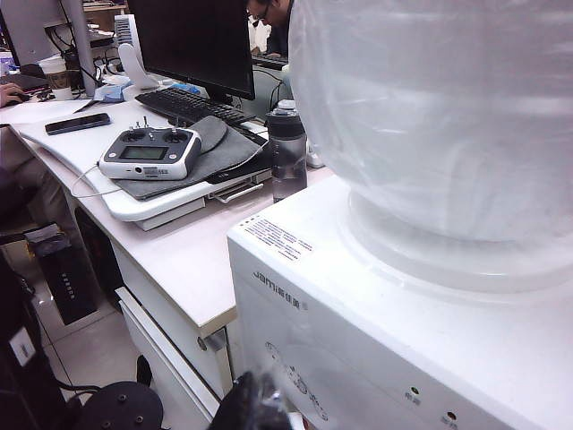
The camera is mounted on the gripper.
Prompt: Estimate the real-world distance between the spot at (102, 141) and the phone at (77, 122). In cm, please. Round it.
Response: 17 cm

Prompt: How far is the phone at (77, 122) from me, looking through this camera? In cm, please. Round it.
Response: 115 cm

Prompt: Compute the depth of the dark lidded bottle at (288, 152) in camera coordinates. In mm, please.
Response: 747 mm

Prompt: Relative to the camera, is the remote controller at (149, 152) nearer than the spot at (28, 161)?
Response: yes

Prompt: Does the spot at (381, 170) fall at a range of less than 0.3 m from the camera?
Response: yes

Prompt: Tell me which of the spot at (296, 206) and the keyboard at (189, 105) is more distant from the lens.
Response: the keyboard at (189, 105)

